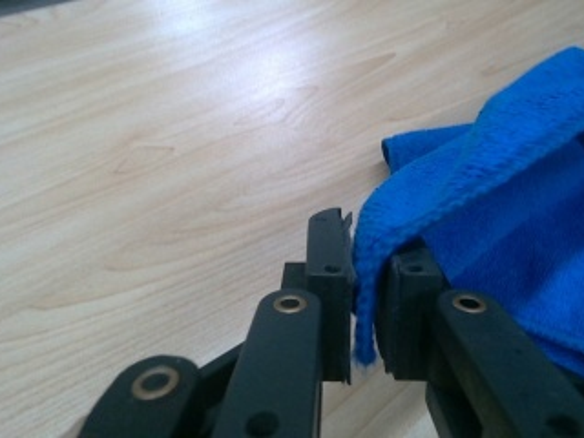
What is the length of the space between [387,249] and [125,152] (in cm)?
17.3

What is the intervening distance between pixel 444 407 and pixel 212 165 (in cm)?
17.1

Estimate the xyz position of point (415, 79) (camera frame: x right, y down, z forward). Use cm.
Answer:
(8.3, -9.4, 26.1)

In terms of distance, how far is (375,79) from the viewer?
0.260 metres

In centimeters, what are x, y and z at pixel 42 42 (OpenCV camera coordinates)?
(-16.6, -11.8, 27.2)

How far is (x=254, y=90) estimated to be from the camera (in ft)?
0.815

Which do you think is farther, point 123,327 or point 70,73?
point 70,73

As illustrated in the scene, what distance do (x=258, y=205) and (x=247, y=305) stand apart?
52mm

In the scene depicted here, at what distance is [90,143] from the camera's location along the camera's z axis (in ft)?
0.713

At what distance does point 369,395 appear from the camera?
143mm

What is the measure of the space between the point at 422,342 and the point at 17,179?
0.685 feet

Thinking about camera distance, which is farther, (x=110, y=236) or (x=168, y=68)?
(x=168, y=68)

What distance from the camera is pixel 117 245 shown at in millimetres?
179

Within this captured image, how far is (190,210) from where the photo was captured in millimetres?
192

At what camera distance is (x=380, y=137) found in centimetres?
22.6

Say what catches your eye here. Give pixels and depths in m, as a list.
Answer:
- hem (367, 274): 0.084 m

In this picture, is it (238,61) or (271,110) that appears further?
(238,61)

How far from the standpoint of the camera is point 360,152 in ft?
0.717
